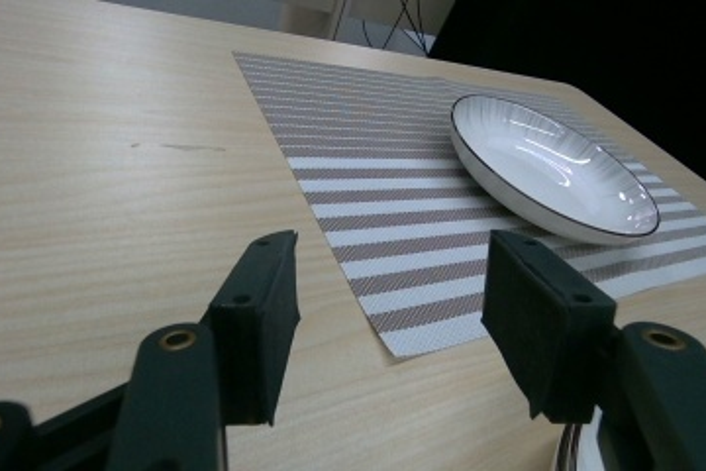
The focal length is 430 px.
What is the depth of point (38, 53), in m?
0.27
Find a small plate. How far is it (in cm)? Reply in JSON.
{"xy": [548, 171], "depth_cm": 39.5}
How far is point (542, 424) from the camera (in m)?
0.19
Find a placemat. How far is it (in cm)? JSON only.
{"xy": [406, 212], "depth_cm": 27.8}
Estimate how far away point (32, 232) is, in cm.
17.9
